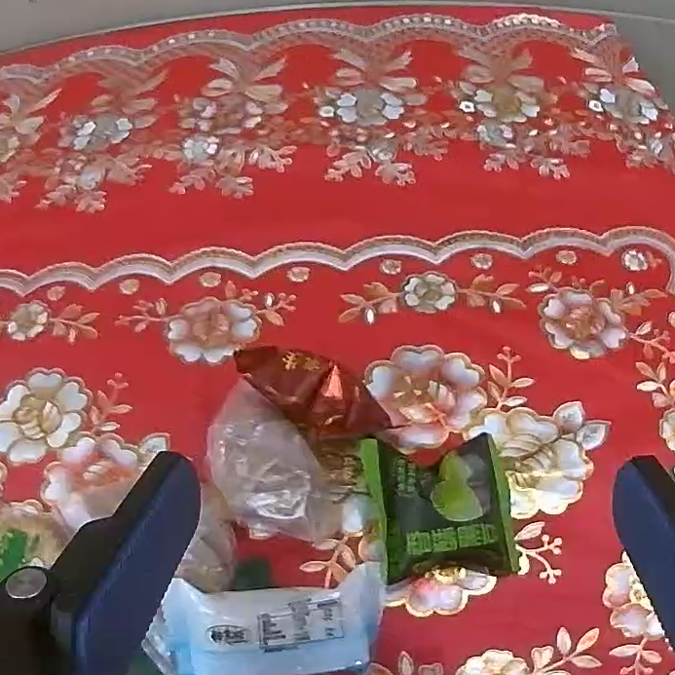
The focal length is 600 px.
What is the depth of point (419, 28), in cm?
49.2
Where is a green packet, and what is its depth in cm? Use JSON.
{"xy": [448, 506], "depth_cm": 23.0}
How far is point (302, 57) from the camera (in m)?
0.460
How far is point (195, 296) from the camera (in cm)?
31.8
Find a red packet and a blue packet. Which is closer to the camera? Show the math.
Red packet: at (308, 391), depth ≈ 25.1 cm
Blue packet: at (269, 625), depth ≈ 19.1 cm
Comparison: 19.1 < 25.1
Closer to the camera: blue packet
